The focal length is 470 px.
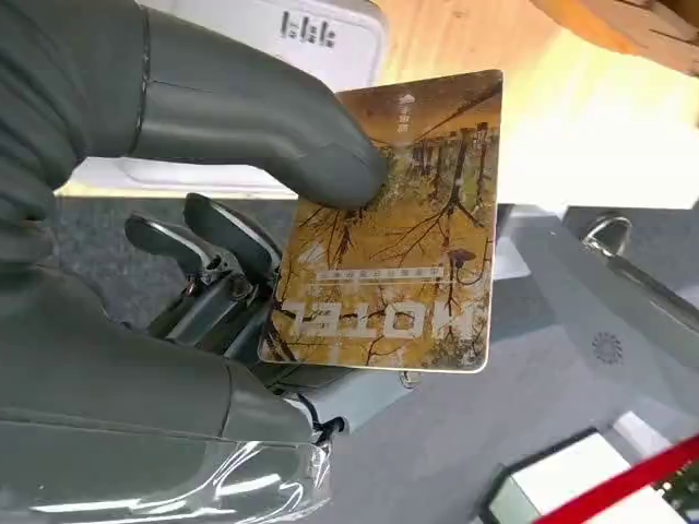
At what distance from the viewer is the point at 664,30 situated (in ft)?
0.55

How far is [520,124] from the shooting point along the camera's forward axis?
30.4 cm

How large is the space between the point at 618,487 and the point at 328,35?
1.08 m

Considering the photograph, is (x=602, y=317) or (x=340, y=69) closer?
(x=340, y=69)

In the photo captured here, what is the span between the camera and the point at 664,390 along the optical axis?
1.16 metres

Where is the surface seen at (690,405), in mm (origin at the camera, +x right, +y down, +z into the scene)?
(844, 356, 1105)

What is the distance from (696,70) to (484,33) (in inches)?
4.17

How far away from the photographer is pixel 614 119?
1.129 ft

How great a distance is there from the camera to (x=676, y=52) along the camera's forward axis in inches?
7.08

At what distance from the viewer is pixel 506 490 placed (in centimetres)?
323.6

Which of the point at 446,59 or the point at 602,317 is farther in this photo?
the point at 602,317

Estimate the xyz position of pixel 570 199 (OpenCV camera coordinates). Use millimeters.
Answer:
(181, -51, 376)

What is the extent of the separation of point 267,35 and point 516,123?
185 millimetres

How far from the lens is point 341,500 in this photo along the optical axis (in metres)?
2.31

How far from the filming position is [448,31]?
9.55 inches

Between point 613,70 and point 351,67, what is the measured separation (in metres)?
0.22

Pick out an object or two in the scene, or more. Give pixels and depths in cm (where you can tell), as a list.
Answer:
- sensor [276, 33]: 18.1 cm
- card [397, 224]
